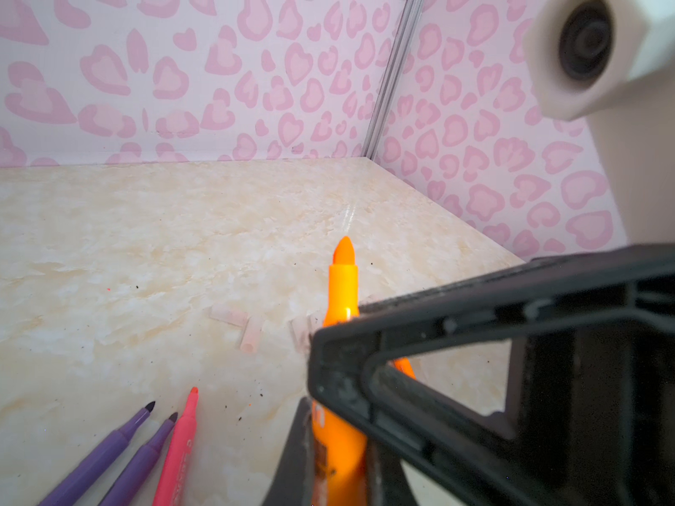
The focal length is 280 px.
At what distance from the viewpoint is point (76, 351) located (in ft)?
0.789

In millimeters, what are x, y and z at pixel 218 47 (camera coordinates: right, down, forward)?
(-215, -347, 513)

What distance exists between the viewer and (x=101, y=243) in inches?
13.21

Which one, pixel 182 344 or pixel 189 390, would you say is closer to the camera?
pixel 189 390

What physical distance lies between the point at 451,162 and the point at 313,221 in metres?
0.453

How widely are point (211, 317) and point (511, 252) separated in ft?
2.232

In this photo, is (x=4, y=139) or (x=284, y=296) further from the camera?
(x=4, y=139)

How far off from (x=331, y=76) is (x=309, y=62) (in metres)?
0.074

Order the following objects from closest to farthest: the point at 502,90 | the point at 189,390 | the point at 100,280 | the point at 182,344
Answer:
the point at 189,390, the point at 182,344, the point at 100,280, the point at 502,90

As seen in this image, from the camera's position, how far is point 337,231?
499 mm

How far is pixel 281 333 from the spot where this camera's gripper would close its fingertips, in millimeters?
225

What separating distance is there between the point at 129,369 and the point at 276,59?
58.4cm

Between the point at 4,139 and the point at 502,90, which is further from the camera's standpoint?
the point at 502,90

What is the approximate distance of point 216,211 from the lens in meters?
0.447

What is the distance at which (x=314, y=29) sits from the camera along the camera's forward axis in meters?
0.605

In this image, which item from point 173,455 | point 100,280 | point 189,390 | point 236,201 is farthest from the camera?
point 236,201

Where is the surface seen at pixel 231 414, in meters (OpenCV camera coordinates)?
(-0.088, 0.125, 0.235)

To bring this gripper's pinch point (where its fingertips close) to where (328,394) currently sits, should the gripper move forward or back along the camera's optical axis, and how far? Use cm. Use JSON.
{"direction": "back", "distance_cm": 2.8}

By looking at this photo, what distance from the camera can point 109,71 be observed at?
0.438m

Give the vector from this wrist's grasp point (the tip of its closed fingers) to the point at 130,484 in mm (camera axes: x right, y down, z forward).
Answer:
(-130, 87, 86)

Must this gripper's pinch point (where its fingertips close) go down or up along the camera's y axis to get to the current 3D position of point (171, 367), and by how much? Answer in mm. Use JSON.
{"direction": "down", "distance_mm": 44}

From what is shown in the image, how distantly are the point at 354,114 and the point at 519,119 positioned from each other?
1.332 ft

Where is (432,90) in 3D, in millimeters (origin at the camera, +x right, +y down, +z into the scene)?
(248, -398, 740)

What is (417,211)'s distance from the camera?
0.657 metres

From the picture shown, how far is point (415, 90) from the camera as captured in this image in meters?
0.773

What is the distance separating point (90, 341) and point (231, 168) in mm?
399

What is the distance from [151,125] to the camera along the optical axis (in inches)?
20.10
